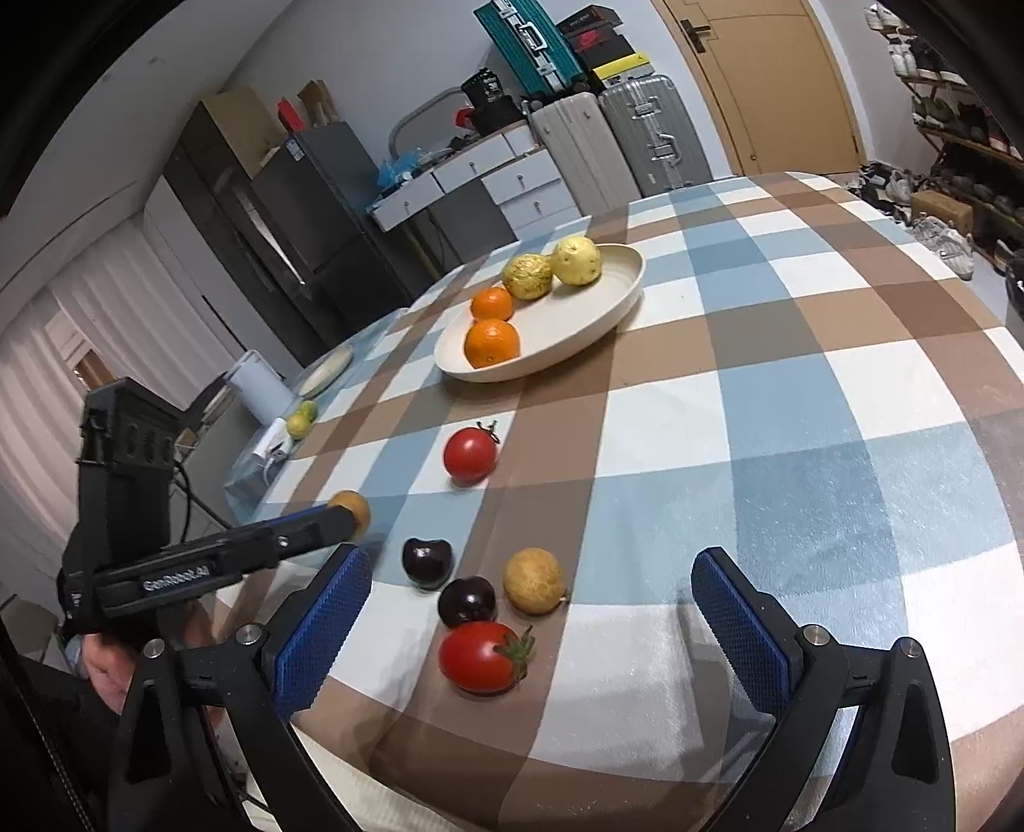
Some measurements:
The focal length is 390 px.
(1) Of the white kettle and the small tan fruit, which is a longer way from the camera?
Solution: The white kettle
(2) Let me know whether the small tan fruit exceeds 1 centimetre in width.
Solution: Yes
